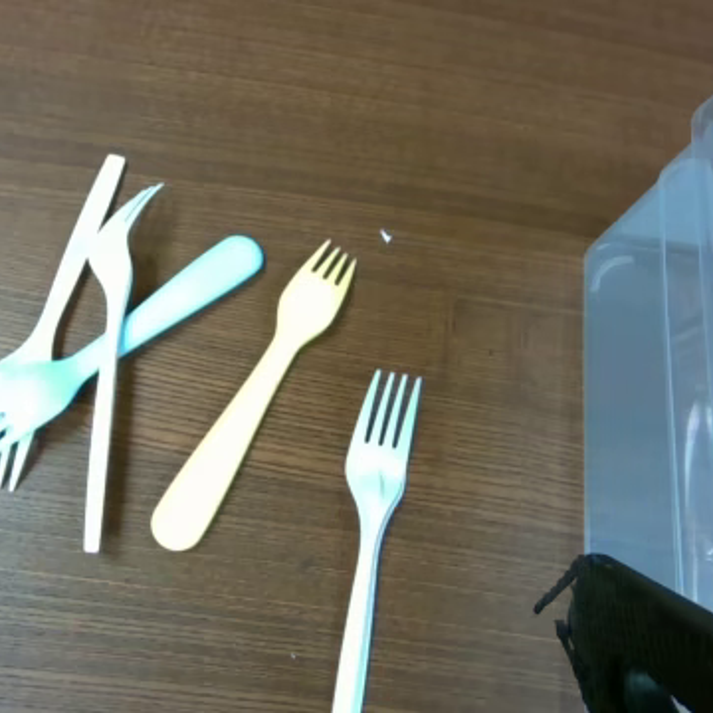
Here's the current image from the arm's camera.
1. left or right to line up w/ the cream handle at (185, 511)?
left
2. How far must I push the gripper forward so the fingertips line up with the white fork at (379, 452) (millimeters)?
roughly 164 mm
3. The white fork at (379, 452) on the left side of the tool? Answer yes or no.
no
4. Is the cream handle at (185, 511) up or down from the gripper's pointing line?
down
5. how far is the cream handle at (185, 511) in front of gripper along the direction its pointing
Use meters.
roughly 0.140 m
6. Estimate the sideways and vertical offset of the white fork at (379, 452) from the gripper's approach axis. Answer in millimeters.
right by 49 mm and down by 89 mm
